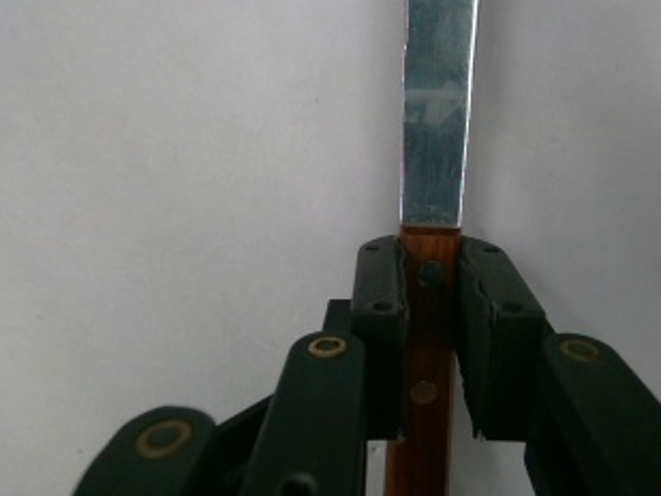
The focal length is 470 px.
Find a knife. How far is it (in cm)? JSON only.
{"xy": [441, 131], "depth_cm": 8.6}
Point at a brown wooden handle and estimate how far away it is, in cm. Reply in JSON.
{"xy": [416, 454], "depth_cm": 9.2}
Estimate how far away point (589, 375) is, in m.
0.062
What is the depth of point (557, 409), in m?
0.061
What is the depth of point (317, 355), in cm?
6.6
